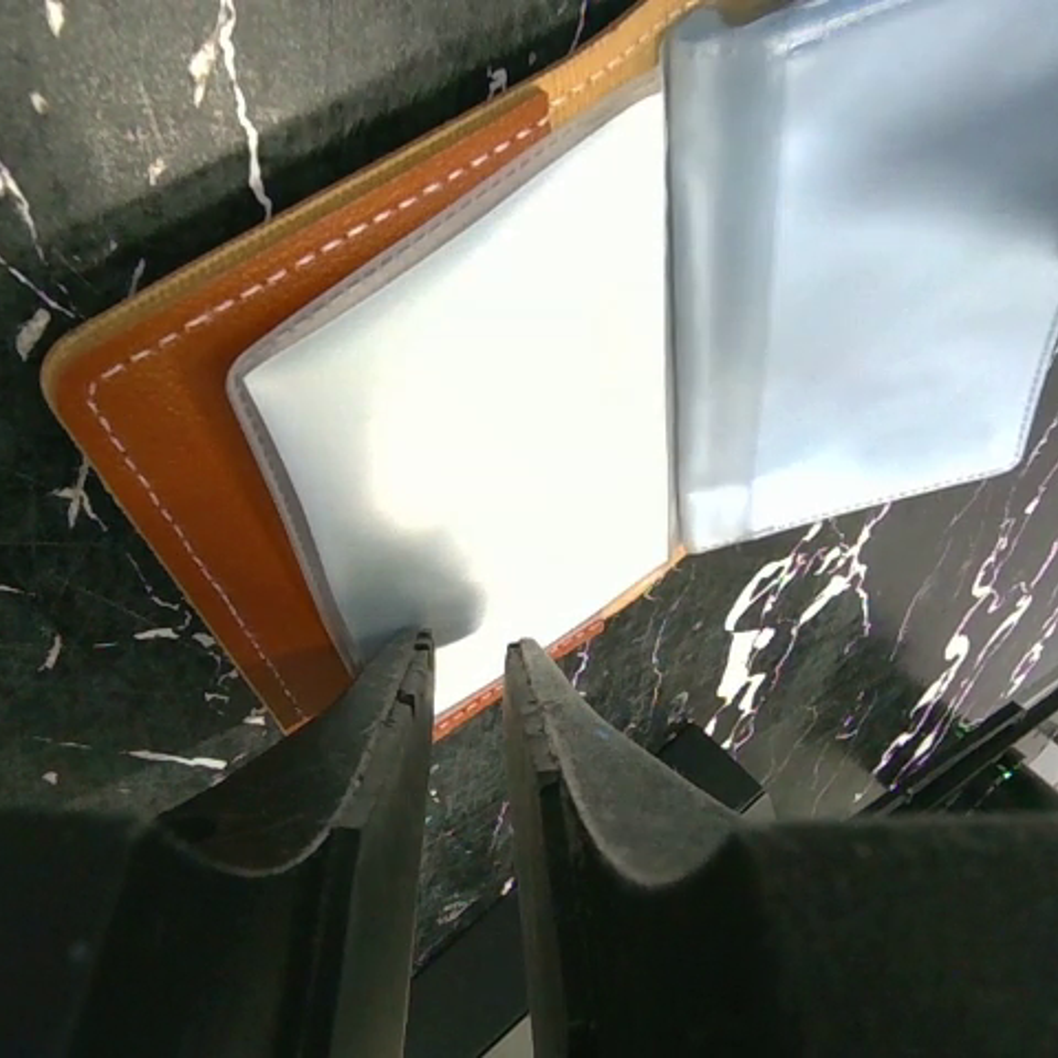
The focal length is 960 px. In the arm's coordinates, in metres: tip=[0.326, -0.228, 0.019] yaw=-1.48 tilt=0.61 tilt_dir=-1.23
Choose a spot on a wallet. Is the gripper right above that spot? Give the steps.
Wallet: at (444, 406)
Going straight down, the gripper lands at: (458, 647)
Error right in the picture ≈ -0.004 m
Error up in the picture ≈ 0.049 m
Picture right, in the arm's axes = (cos(yaw), sin(yaw)) = (cos(-1.48), sin(-1.48)) = (0.091, -0.996)
Picture up, in the arm's axes = (-sin(yaw), cos(yaw)) = (0.996, 0.091)
Move = error right · picture right + error up · picture up = -0.004 · (0.091, -0.996) + 0.049 · (0.996, 0.091) = (0.048, 0.008) m
Goal = tip + move = (0.326, -0.228) + (0.048, 0.008) = (0.374, -0.220) m
Length of the move = √(0.048² + 0.008²) = 0.049 m
Lined up (within 0.02 m)? 0.049 ≥ 0.02, so no
